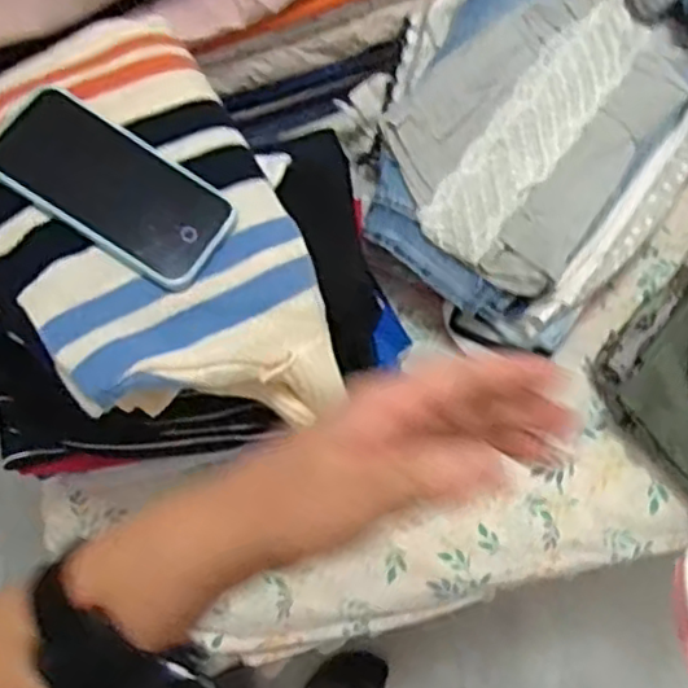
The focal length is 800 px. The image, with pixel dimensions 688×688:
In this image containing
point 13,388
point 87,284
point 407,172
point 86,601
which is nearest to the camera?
point 86,601

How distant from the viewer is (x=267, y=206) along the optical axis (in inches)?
25.53

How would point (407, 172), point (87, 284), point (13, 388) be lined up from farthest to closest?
point (407, 172) > point (13, 388) > point (87, 284)

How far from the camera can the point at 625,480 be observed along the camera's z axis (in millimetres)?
828

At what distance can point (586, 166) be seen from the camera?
0.804 metres

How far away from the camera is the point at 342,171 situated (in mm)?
860

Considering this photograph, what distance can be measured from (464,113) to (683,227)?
29.0cm

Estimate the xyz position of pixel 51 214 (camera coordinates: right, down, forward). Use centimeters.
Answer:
(-20.7, -9.1, 61.2)

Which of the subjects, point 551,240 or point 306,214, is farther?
point 306,214

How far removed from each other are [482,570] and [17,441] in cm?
47.9

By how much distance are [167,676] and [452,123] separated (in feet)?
2.092

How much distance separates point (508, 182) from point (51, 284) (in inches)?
17.40

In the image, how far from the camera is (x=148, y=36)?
2.244ft

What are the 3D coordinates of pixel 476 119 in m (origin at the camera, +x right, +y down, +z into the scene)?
(0.137, -0.227, 0.830)

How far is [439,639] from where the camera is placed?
1.288 meters

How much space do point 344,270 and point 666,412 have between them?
37.4cm

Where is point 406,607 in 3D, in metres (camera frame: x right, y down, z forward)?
(0.068, 0.283, 0.845)

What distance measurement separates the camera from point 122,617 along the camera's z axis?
12.54 inches

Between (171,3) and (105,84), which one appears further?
(171,3)

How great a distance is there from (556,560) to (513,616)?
1.598ft

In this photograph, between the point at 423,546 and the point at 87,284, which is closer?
the point at 87,284

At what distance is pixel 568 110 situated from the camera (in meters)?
0.820

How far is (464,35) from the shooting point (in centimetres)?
86.0
